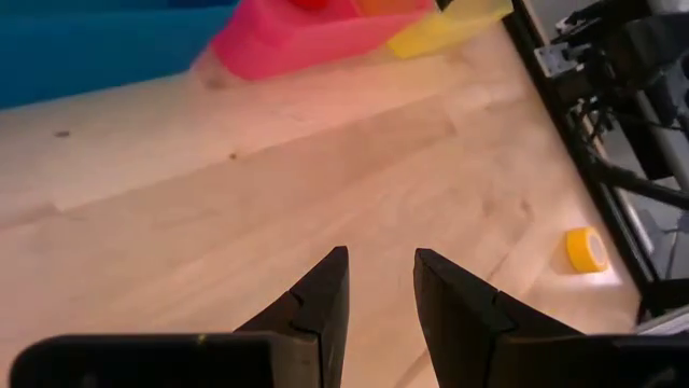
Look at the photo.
- forward distance from the fingertips along the approach axis to the yellow bin at column 450, row 25: 29.1 centimeters
- lateral move to align with the yellow bin at column 450, row 25: 9.3 centimeters right
